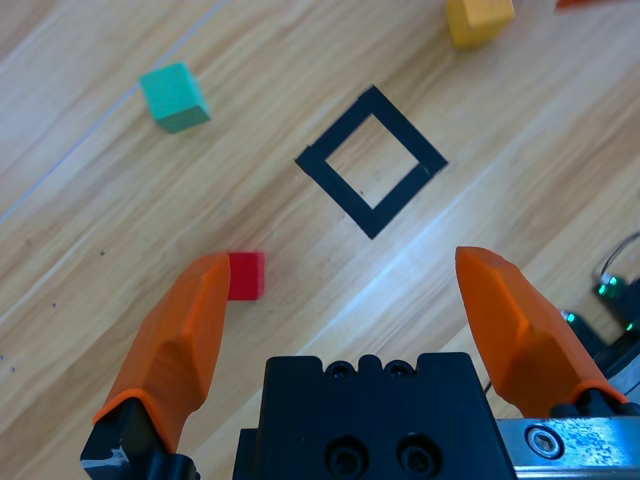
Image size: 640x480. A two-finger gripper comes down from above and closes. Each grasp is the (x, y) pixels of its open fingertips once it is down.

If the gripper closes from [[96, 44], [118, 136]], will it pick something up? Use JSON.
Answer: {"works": false, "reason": "misses"}

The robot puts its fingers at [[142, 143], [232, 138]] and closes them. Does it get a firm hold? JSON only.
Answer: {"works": false, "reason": "slips"}

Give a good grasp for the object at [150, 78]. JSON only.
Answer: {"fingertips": [[148, 115], [213, 92]]}

